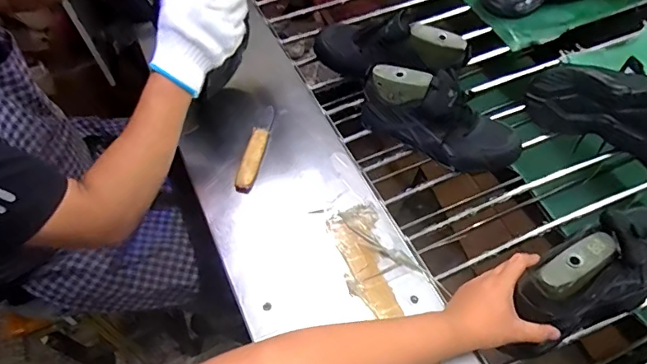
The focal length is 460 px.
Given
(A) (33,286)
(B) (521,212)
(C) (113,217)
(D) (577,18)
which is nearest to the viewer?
(C) (113,217)

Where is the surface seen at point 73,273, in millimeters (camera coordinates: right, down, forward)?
(-421, 156, 761)

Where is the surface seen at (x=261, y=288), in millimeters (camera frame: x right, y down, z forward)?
(-84, 144, 604)

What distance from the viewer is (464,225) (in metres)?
1.119

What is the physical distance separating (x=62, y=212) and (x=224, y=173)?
0.244 metres

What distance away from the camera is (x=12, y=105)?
64.2 cm

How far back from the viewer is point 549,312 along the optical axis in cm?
50.4

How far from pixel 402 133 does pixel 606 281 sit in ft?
1.143

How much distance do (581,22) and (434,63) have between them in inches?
16.56

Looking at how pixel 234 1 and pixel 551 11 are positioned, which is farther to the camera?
pixel 551 11

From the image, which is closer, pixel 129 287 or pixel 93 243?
pixel 93 243

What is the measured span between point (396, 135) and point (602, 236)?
330mm

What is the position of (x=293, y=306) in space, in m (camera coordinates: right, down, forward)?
(-0.040, 0.163, 0.586)

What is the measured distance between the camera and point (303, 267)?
2.031 ft

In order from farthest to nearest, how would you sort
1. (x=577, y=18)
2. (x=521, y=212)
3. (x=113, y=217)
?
(x=521, y=212) → (x=577, y=18) → (x=113, y=217)

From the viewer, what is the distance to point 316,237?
64.4 cm

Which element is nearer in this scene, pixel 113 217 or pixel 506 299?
pixel 506 299

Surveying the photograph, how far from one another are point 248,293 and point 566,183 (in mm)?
852

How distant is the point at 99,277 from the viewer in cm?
76.0

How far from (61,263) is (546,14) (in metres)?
1.058

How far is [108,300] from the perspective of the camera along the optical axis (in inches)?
31.12

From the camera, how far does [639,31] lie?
970 mm

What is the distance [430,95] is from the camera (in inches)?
27.07
